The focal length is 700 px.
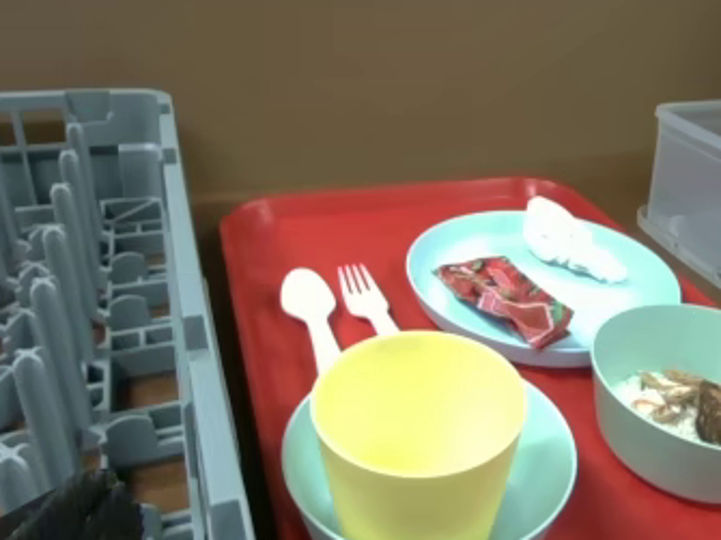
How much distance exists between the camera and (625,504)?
31.1 cm

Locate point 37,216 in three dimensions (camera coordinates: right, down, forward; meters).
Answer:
(-0.227, -0.039, 0.540)

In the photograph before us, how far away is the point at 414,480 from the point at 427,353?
0.216 feet

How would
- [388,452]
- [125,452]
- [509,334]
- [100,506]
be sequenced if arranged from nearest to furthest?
[100,506] < [388,452] < [125,452] < [509,334]

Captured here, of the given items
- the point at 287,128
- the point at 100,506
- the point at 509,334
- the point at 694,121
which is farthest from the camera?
the point at 287,128

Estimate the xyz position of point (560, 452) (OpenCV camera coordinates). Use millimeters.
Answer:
(84, 77, 286)

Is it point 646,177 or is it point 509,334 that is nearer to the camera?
point 509,334

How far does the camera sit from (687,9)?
652mm

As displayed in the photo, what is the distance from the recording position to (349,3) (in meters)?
0.572

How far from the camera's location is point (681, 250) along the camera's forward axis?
51.4 centimetres

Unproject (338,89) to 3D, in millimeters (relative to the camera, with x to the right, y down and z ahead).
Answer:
(-16, -155, 606)

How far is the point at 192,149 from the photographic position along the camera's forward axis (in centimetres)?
60.1

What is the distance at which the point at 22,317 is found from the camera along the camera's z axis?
1.309ft

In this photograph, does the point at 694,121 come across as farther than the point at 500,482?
Yes

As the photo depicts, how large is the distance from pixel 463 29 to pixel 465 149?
0.374 feet

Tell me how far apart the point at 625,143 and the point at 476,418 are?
1.760 ft

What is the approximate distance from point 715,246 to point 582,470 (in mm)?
250

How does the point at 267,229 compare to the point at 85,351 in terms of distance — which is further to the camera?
the point at 267,229

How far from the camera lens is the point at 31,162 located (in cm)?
55.1

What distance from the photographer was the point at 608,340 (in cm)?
36.2

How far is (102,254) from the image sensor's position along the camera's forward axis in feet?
1.637

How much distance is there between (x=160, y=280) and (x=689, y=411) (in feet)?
1.050

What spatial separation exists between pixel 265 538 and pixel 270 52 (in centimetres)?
40.0
